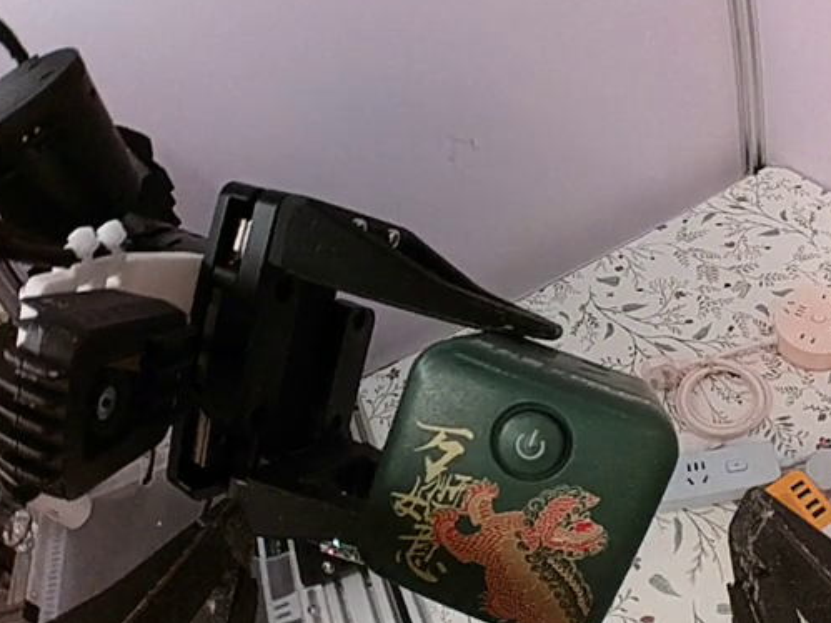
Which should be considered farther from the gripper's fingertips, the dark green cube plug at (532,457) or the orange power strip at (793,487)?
the orange power strip
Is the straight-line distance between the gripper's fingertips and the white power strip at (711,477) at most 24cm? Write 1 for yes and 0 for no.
0
